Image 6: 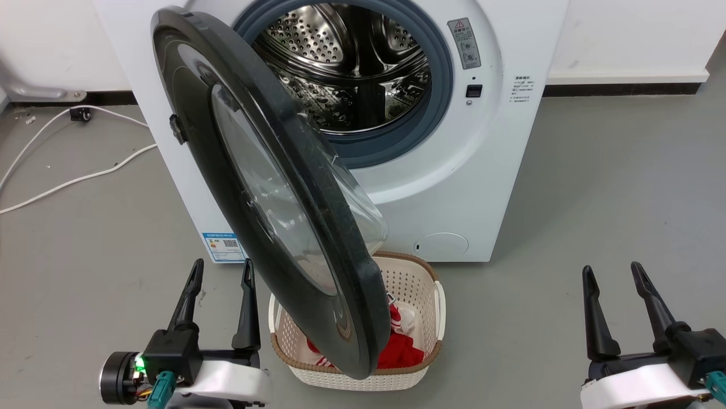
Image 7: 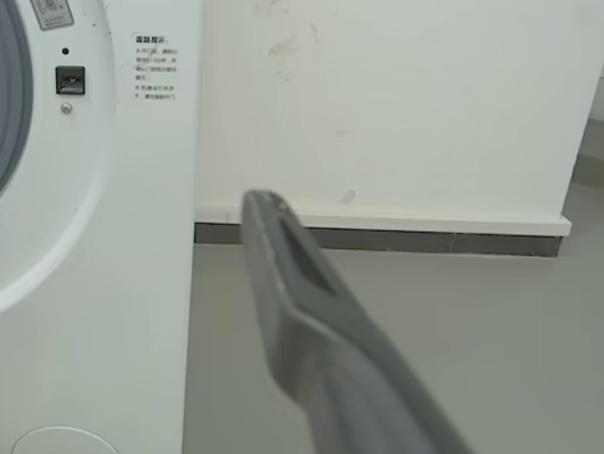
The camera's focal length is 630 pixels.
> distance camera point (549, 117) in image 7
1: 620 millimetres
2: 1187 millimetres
2: 1187 millimetres
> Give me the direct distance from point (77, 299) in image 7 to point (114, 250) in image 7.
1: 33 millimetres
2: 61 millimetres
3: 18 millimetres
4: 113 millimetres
2: 61 millimetres
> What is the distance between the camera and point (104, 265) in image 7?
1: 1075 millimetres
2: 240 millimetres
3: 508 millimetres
3: 508 millimetres
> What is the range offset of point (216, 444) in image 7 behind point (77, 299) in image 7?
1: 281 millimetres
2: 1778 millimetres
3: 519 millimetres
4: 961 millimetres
1: 281 millimetres
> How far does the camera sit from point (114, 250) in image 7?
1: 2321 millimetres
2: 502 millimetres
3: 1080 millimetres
2: 502 millimetres
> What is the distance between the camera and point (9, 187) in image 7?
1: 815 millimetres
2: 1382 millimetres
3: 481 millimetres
3: 481 millimetres
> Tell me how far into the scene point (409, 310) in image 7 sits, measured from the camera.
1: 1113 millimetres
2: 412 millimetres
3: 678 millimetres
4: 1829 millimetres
1: 1113 millimetres
